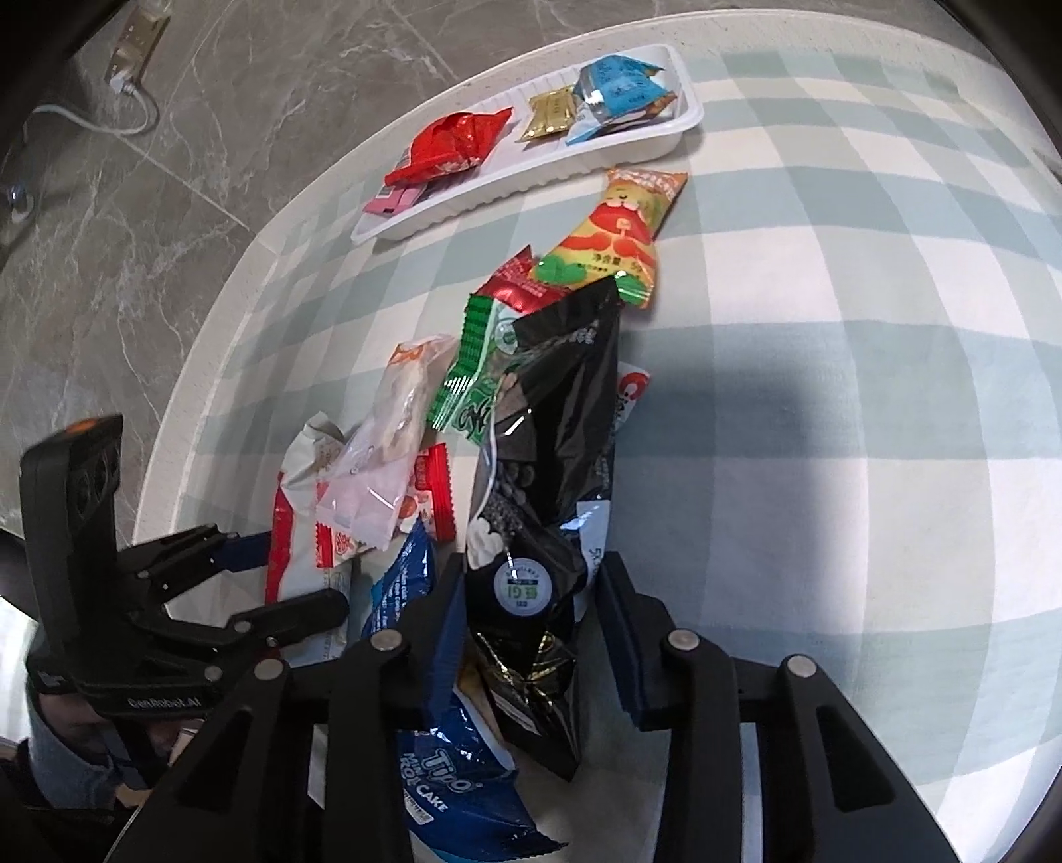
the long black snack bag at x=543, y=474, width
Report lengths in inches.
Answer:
The long black snack bag at x=543, y=474: about 1.5 inches.
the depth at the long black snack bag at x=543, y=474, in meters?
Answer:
Its depth is about 0.109 meters.
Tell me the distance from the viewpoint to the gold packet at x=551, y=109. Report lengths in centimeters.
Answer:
It's about 23.5 centimeters away.
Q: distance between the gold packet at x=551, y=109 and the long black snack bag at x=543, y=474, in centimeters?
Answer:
It comes to 31.0 centimeters.
